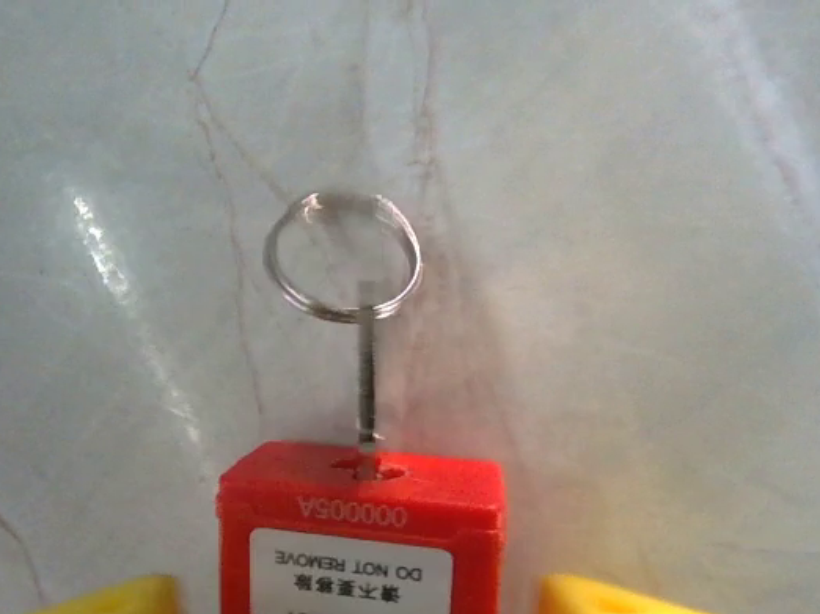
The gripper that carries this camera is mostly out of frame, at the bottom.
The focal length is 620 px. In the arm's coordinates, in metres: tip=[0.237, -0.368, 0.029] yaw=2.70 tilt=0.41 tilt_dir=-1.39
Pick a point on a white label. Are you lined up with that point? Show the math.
White label: pixel (351, 613)
Where the gripper would land: (359, 612)
Error right in the picture ≈ 0.002 m
Error up in the picture ≈ 0.009 m
Picture right, in the arm's axes = (cos(yaw), sin(yaw)) = (cos(2.70), sin(2.70)) = (-0.904, 0.427)
Picture up, in the arm's axes = (-sin(yaw), cos(yaw)) = (-0.427, -0.904)
Move = error right × picture right + error up × picture up = 0.002 × (-0.904, 0.427) + 0.009 × (-0.427, -0.904) = (-0.006, -0.007) m
Goal = tip + move = (0.237, -0.368) + (-0.006, -0.007) = (0.231, -0.375) m
Length of the move = √((-0.006)² + (-0.007)²) = 0.009 m
Lined up (within 0.02 m)? 0.009 < 0.02, so yes
